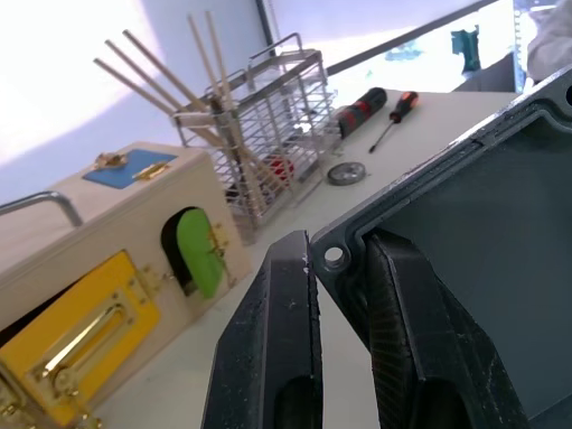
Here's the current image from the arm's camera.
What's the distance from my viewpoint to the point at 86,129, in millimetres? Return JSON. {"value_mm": 716}
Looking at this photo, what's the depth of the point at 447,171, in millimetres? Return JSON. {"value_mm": 95}
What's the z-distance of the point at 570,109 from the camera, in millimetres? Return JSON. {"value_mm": 92}
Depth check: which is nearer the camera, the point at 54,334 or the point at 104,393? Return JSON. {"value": "point at 54,334"}
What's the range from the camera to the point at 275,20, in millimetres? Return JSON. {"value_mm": 997}
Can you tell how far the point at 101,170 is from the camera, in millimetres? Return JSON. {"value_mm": 386}
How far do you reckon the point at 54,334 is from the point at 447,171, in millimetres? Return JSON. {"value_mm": 285}
